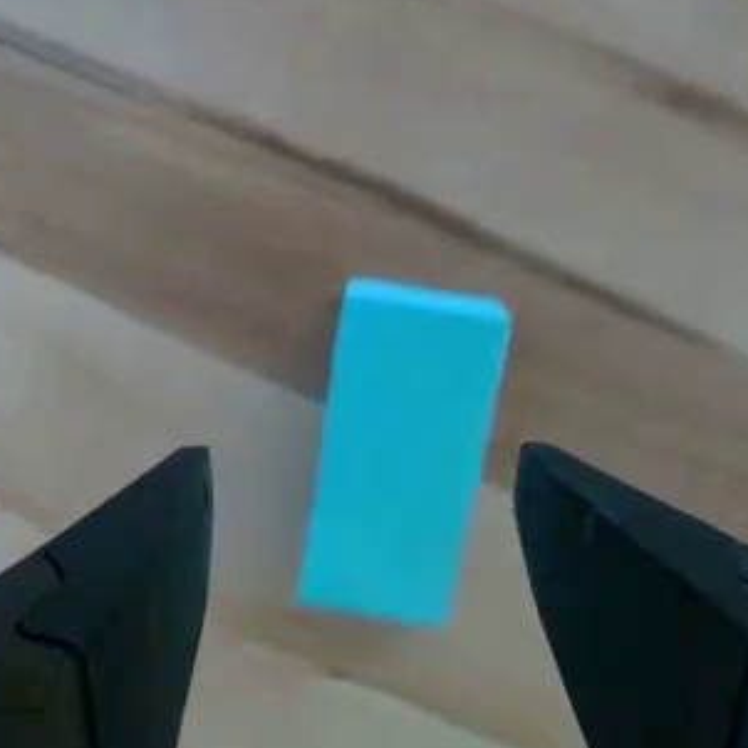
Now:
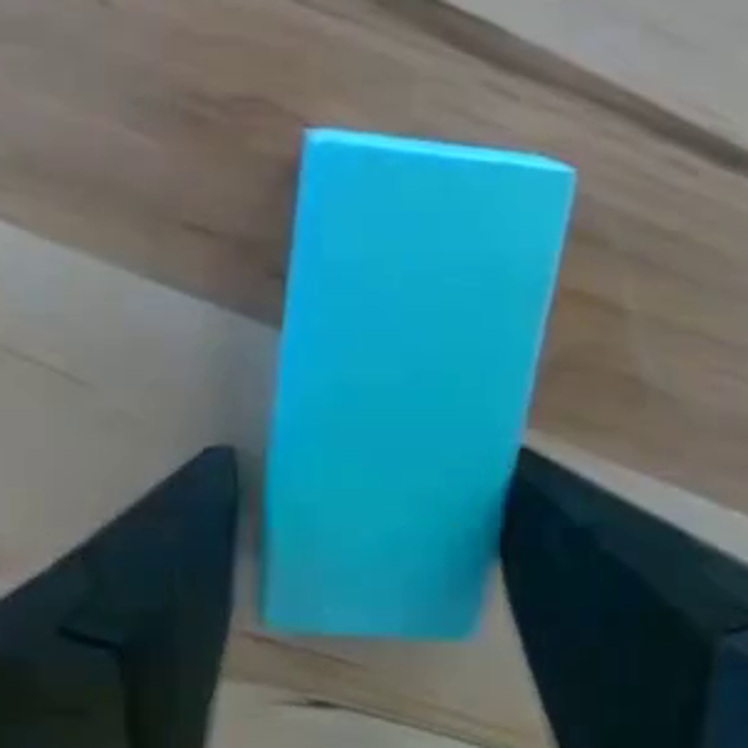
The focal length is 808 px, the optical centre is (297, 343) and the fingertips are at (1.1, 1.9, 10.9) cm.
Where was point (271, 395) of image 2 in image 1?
[317, 449]
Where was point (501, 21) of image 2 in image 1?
[474, 217]
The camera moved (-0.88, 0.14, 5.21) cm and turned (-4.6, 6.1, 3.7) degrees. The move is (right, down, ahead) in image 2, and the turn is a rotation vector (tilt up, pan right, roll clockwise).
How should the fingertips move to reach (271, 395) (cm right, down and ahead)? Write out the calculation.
In image 1: (317, 449)
Lens distortion: small
With the camera's turn undone = (317, 449) rotated by (4.6, -6.1, -3.7) degrees = (236, 385)
Parallax in x = 236 - 271 = -35 px
Pixels from centre = 236 - 297 = -61 px
Depth = (focal length * move right - pixels from centre * move ahead) / parallax = (808 * (-0.88) - (-61) * 5.21) / (-35) = (-711.04 - (-317.81)) / (-35) = -393.23 / (-35) = 11.2 cm
Right of the camera = (x - centre x) * depth / focal length = (271 - 297) * 11.2 / 808 = -0.4 cm
Down from the camera = (y - centre y) * depth / focal length = (395 - 343) * 11.2 / 808 = 0.7 cm
From the fingertips = (right, down, depth) - fingertips = (-0.4, 0.7, 11.2) - (1.1, 1.9, 10.9) = (-1.5, -1.2, 0.3) cm
Would closing now pinch that exact spot? maybe
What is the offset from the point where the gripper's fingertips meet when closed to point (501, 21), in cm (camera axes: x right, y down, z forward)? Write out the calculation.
In image 1: (474, 217)
Lens distortion: small
With the camera's turn undone = (474, 217) rotated by (4.6, -6.1, -3.7) degrees = (377, 144)
Parallax in x = 377 - 501 = -124 px
Pixels from centre = 377 - 297 = 80 px
Depth = (focal length * move right - pixels from centre * move ahead) / parallax = (808 * (-0.88) - 80 * 5.21) / (-124) = (-711.04 - 416.8) / (-124) = -1127.84 / (-124) = 9.1 cm
Right of the camera = (x - centre x) * depth / focal length = (501 - 297) * 9.1 / 808 = 2.3 cm
Down from the camera = (y - centre y) * depth / focal length = (21 - 343) * 9.1 / 808 = -3.6 cm
From the fingertips = (right, down, depth) - fingertips = (2.3, -3.6, 9.1) - (1.1, 1.9, 10.9) = (1.2, -5.5, -1.8) cm
Would closing now pinch that exact spot? no
